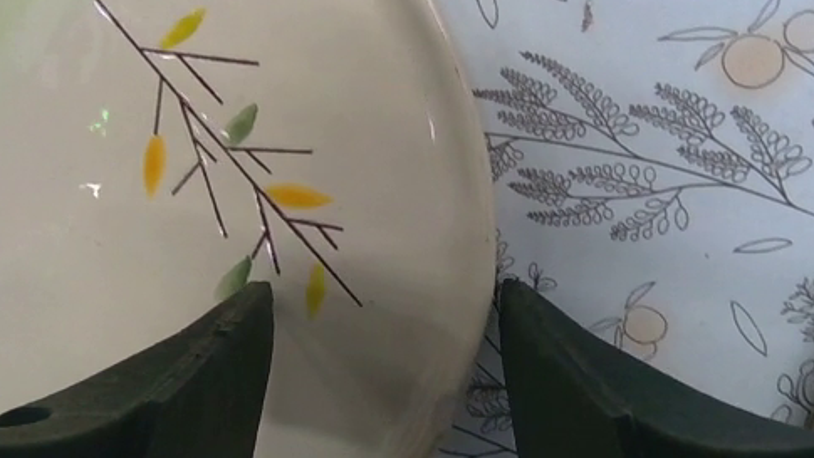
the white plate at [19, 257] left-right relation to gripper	left
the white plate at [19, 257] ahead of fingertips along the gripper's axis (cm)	2.0
